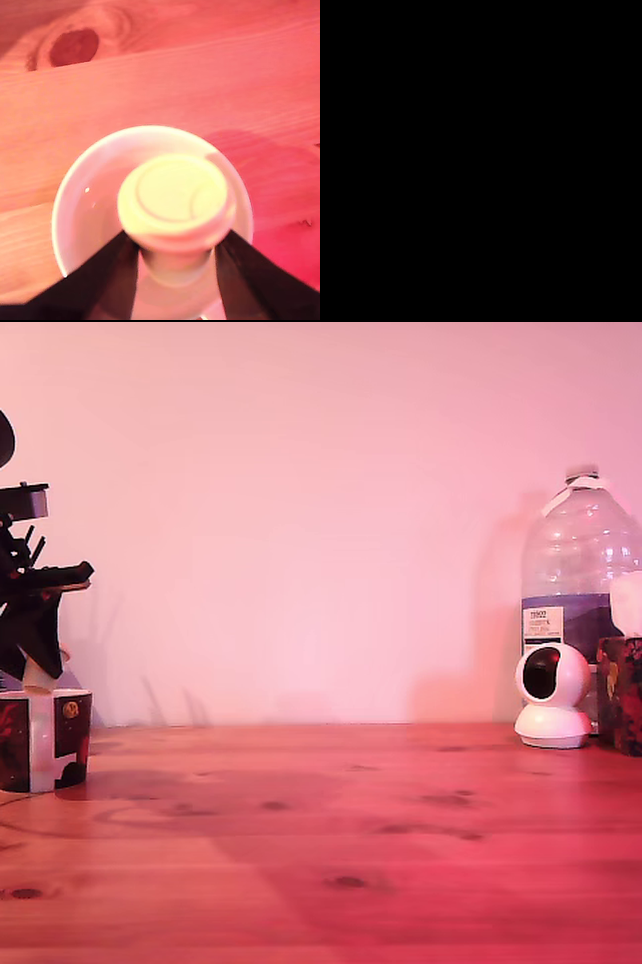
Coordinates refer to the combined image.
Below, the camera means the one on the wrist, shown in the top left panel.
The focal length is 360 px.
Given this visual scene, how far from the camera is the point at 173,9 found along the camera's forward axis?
269mm

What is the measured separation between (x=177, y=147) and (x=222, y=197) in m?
0.056

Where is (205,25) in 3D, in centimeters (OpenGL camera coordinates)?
(3.4, 9.9, -26.6)

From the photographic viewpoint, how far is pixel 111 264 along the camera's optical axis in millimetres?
100

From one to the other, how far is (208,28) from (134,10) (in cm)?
5.6

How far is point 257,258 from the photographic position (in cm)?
10.1

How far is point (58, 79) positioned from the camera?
24.8 cm

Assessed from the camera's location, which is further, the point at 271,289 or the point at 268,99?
the point at 268,99

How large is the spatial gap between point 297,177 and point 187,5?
0.148 metres

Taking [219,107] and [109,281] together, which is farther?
[219,107]

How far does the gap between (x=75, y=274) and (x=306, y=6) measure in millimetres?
266

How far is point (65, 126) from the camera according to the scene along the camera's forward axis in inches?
9.42

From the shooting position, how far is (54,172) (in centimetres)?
23.0

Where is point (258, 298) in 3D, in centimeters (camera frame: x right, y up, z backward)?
(2.2, -3.1, -8.4)

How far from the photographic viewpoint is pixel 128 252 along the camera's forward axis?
0.111 meters

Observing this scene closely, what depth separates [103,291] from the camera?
90mm

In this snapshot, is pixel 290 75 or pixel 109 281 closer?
pixel 109 281

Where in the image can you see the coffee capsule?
[175,205]
